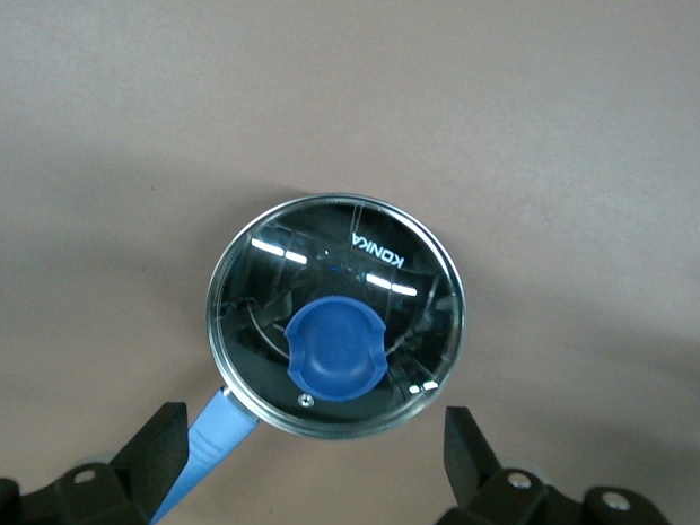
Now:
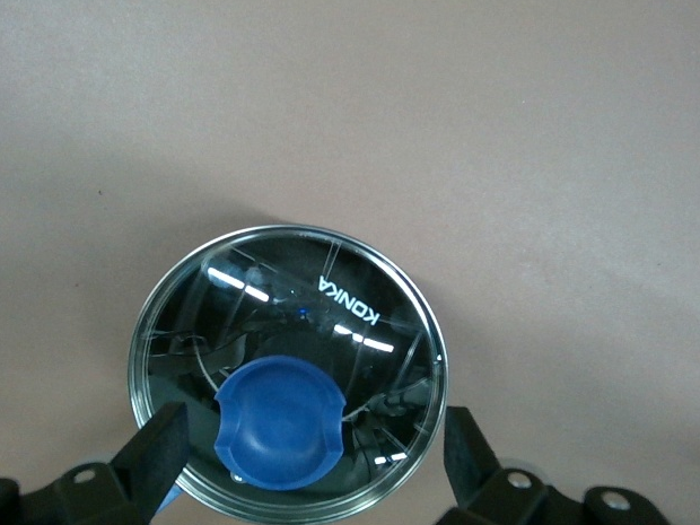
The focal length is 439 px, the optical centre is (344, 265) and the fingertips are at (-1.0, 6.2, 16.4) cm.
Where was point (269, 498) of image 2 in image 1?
[330, 419]
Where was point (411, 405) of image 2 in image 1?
[437, 332]
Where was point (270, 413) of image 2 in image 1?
[327, 341]
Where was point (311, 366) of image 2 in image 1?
[356, 301]
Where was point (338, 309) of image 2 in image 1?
[369, 258]
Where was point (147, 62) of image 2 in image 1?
[178, 70]
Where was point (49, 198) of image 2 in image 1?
[110, 197]
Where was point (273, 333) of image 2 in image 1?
[316, 286]
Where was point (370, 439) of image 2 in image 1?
[401, 373]
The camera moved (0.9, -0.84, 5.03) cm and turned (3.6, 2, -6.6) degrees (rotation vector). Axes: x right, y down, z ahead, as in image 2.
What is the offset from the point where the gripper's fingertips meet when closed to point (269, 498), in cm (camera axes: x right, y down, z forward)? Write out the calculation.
Match in image 1: (330, 419)
Lens distortion: small
Corrected for the turn = (330, 419) rotated by (-3.6, -2, 6.6) degrees = (294, 447)
Shift in y = 447 − 498 = -51 px
Pixels from centre = 447 − 265 = 182 px
Depth = (focal length × move down − pixels from centre × move ahead) ÷ shift = (439 × (-0.84) − 182 × 5.03) ÷ (-51) = (-368.76 − 915.46) ÷ (-51) = -1284.22 ÷ (-51) = 25.2 cm
Right of the camera = (x − centre x) × depth ÷ focal length = (269 − 344) × 25.2 ÷ 439 = -4.3 cm
Down from the camera = (y − centre y) × depth ÷ focal length = (498 − 265) × 25.2 ÷ 439 = 13.4 cm
From the fingertips = (right, down, depth) − fingertips = (-4.3, 13.4, 25.2) − (-1.0, 6.2, 16.4) = (-3.3, 7.2, 8.8) cm
Between the fingers? no
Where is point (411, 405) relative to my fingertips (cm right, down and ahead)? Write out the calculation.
Match in image 1: (437, 332)
Lens distortion: small
Corrected for the turn = (437, 332) rotated by (-3.6, -2, 6.6) degrees = (412, 369)
Shift in y = 369 − 405 = -36 px
Pixels from centre = 369 − 265 = 104 px
Depth = (focal length × move down − pixels from centre × move ahead) ÷ shift = (439 × (-0.84) − 104 × 5.03) ÷ (-36) = (-368.76 − 523.12) ÷ (-36) = -891.88 ÷ (-36) = 24.8 cm
Right of the camera = (x − centre x) × depth ÷ focal length = (411 − 344) × 24.8 ÷ 439 = 3.8 cm
Down from the camera = (y − centre y) × depth ÷ focal length = (405 − 265) × 24.8 ÷ 439 = 7.9 cm
From the fingertips = (right, down, depth) − fingertips = (3.8, 7.9, 24.8) − (-1.0, 6.2, 16.4) = (4.8, 1.7, 8.4) cm
Between the fingers? no
